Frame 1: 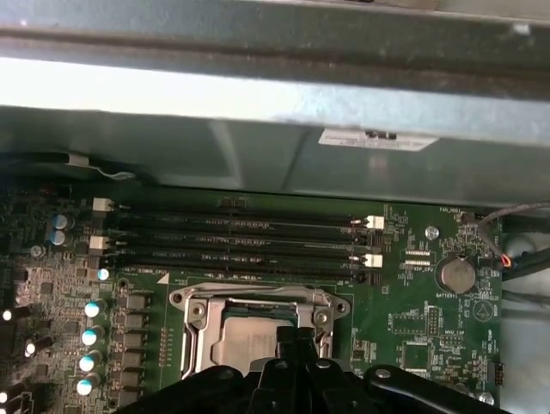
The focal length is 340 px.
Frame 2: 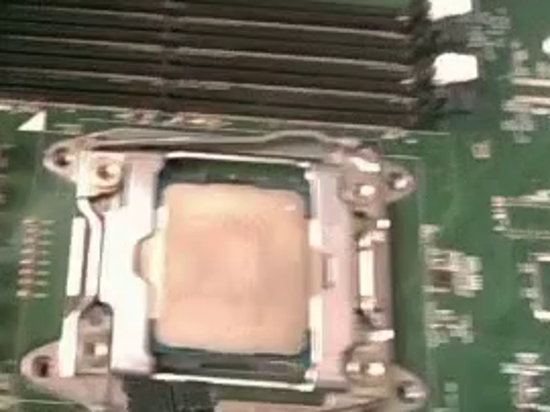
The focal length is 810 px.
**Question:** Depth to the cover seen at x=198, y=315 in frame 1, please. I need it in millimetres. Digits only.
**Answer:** 186

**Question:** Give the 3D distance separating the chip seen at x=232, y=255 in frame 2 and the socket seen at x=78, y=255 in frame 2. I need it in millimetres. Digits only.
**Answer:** 40

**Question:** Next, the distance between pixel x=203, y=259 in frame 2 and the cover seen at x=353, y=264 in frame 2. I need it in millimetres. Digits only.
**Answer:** 40

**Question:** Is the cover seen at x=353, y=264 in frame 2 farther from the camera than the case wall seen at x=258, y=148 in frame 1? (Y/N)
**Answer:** Y

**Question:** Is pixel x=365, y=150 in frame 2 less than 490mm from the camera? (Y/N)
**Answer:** Y

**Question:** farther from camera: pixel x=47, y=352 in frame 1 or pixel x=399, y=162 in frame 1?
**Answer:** pixel x=47, y=352 in frame 1

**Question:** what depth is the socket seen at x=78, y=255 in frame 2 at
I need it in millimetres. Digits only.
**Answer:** 209

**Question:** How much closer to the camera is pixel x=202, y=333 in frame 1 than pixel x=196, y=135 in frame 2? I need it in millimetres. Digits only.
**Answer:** 38

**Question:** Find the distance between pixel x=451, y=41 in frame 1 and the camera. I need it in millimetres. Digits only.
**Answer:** 52

